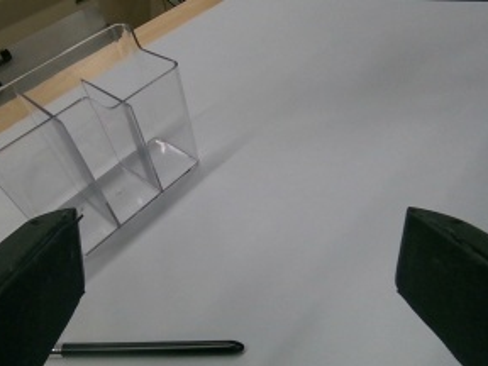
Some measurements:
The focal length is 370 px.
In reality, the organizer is 128 millimetres wide.
